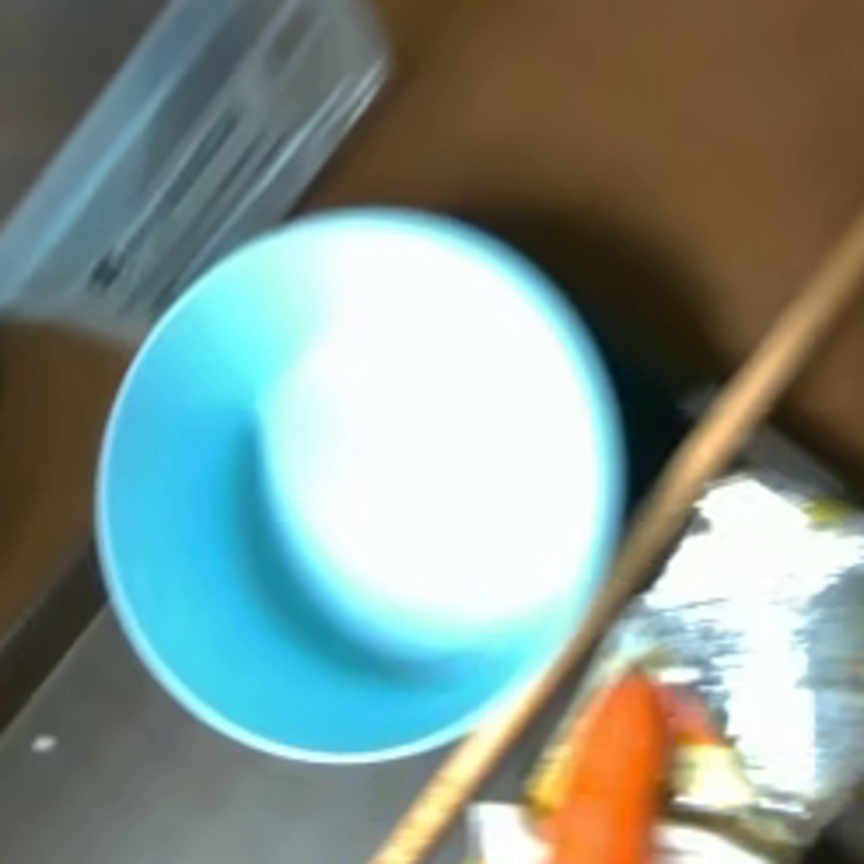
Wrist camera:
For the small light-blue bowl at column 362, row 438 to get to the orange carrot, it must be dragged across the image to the right.
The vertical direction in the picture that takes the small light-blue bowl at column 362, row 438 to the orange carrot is down.
